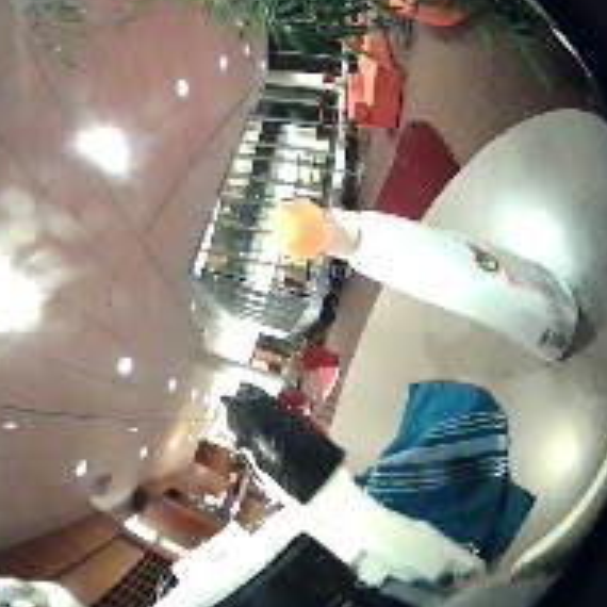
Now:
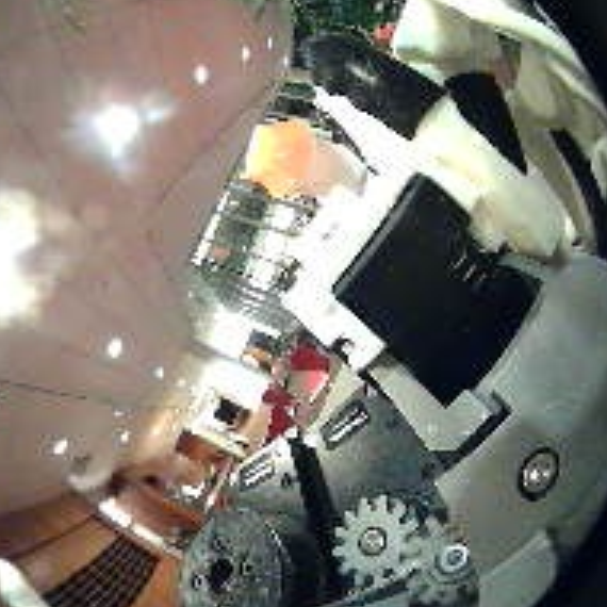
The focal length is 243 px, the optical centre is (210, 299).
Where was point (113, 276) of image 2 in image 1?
[116, 295]
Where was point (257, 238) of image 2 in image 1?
[253, 242]
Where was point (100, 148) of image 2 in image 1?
[90, 169]
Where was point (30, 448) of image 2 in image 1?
[51, 473]
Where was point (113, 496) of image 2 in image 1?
[137, 513]
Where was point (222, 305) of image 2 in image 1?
[225, 312]
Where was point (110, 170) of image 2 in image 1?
[101, 190]
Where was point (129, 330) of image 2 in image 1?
[137, 346]
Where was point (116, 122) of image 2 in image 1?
[103, 142]
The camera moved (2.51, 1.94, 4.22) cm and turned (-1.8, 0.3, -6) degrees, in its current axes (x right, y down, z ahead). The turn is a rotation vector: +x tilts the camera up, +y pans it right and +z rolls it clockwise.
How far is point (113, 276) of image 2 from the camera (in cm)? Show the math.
In image 1: (116, 295)
Lens distortion: small
With the camera's turn undone = (116, 295) rotated by (1.8, -0.3, 6) degrees = (116, 277)
Parallax in x = 116 - 113 = 3 px, too small to triangulate
Estimated depth ≈ 282.8 cm
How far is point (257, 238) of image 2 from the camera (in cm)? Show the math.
In image 1: (253, 242)
Lens distortion: small
With the camera's turn undone = (253, 242) rotated by (1.8, -0.3, 6) degrees = (258, 239)
Parallax in x = 258 - 257 = 1 px, too small to triangulate
Estimated depth ≈ 500.0 cm
